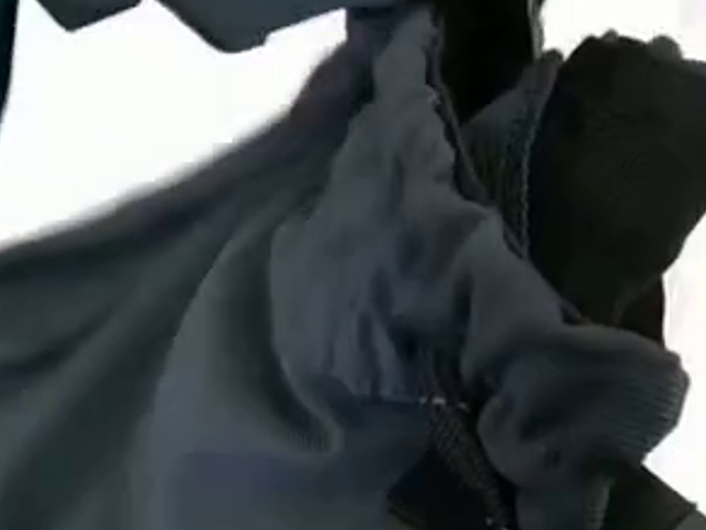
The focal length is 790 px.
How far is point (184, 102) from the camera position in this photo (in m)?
0.349

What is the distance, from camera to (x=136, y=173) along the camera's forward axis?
0.337 metres

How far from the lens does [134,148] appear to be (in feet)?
1.131

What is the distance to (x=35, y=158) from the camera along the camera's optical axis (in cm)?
36.0

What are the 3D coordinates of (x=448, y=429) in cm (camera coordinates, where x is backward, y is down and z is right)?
(-8.9, 1.9, 1.1)

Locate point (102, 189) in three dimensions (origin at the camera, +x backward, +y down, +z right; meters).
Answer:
(-0.338, -0.030, -0.102)

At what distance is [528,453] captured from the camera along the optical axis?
0.267ft

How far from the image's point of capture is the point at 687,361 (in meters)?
0.225

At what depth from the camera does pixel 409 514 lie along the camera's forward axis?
2.82 inches

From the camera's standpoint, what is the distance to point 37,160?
360 mm

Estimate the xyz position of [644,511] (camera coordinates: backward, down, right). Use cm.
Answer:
(-7.0, 2.3, 2.7)

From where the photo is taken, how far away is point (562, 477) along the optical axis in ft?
0.257
